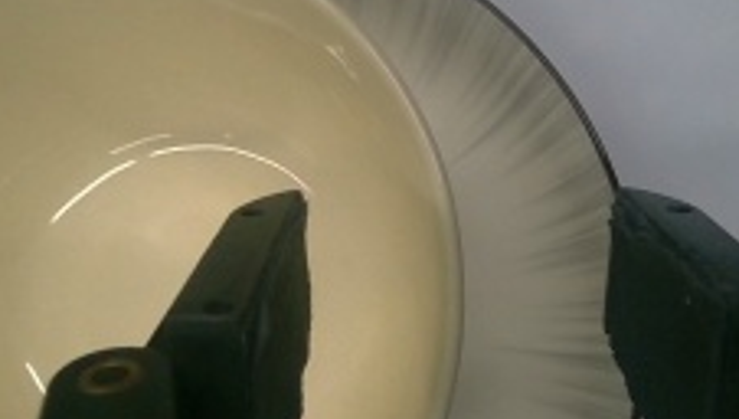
### I want to know how far the plate at 524,214 is from the bowl at 1,214. Reply in plain English.
Just about 117 millimeters.

### What's the as-the-crow-flies distance from the point at 246,253 to the point at 485,378? Reply in plain English.
approx 87 millimeters

### Work out how far the bowl at 1,214 is from the camera's viewpoint. Reply in plain English.
163 millimeters.

